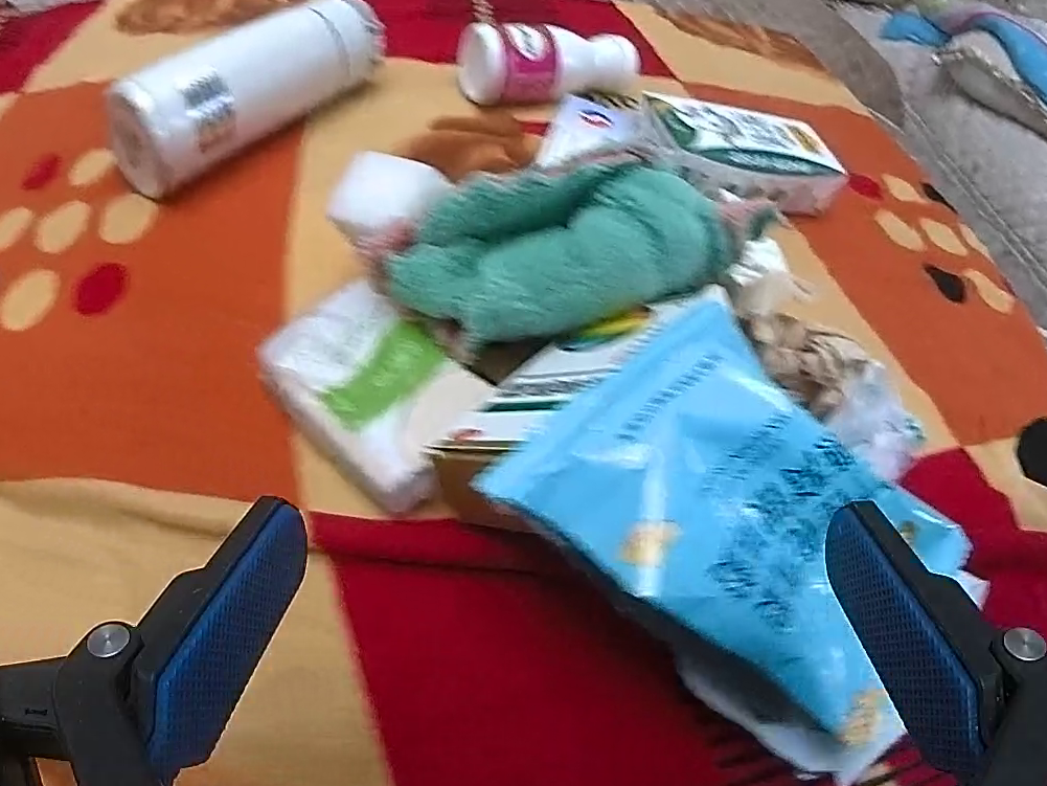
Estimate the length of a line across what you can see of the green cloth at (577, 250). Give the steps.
True size ≈ 6.0 cm
Edges: (564, 166), (590, 325)
Size in pixels = sqrt((590 - 564)^2 + (325 - 166)^2) = 161 px
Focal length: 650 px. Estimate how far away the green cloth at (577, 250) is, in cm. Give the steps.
Depth = focal length * true size / size in pixels = 650 * 6.0 / 161 = 24.2 cm
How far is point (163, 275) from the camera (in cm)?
26.8
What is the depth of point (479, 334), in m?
0.236
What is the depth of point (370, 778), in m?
0.151
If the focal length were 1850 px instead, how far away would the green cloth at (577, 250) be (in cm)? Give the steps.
Depth = focal length * true size / size in pixels = 1850 * 6.0 / 161 = 68.9 cm
